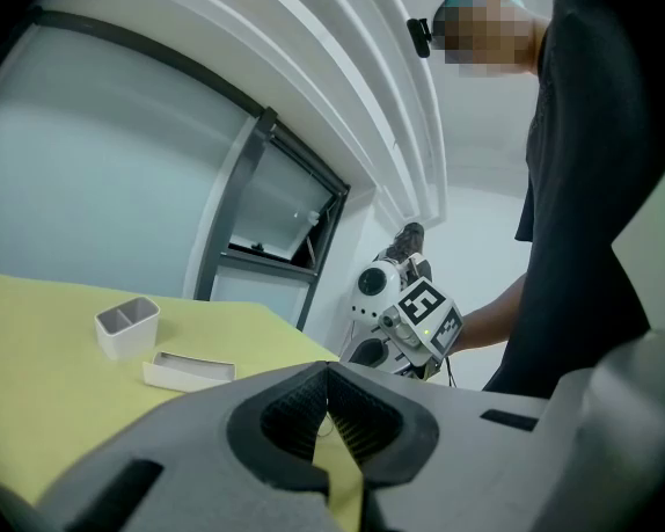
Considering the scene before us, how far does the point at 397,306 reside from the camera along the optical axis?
0.790 ft

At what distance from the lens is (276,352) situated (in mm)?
458

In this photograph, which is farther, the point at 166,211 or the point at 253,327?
the point at 166,211

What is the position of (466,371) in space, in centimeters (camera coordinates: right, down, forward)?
(138.6, 105.7, 137.4)

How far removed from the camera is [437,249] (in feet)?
6.018

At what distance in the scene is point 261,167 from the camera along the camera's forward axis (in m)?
1.016

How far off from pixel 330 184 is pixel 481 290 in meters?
1.785

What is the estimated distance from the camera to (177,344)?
0.297 metres

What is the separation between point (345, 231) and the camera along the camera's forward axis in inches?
56.34

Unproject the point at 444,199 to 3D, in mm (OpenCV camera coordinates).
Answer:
(1061, -635, 1472)

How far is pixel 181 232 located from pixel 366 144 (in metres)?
1.305

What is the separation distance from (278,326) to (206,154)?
2.997ft

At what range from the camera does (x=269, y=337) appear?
20.82 inches

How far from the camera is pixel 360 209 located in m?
1.397

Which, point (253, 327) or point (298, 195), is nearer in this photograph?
point (253, 327)

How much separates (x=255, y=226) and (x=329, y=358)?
41.90 inches

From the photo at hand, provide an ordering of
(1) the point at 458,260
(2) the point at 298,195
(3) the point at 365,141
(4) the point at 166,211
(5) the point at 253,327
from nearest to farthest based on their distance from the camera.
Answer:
1. (5) the point at 253,327
2. (4) the point at 166,211
3. (3) the point at 365,141
4. (2) the point at 298,195
5. (1) the point at 458,260

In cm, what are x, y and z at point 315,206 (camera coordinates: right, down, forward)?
(-14.5, -52.2, 150.1)

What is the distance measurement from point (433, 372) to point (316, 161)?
130.8 cm

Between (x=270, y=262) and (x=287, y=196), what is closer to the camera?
(x=270, y=262)

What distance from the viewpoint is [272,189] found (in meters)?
1.157

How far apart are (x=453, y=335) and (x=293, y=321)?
4.724 feet

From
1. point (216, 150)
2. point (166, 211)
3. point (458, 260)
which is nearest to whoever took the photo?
point (166, 211)
